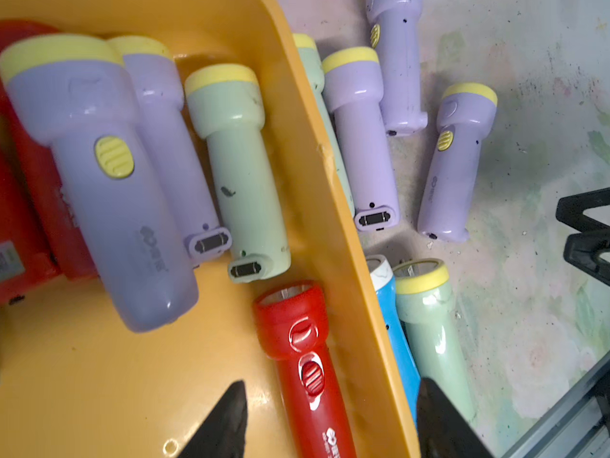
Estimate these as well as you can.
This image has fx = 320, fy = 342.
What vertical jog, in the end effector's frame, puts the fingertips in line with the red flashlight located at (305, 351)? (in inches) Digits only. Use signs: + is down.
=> 2.7
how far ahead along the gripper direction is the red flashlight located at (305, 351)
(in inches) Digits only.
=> 2.6
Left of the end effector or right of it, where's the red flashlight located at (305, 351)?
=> left
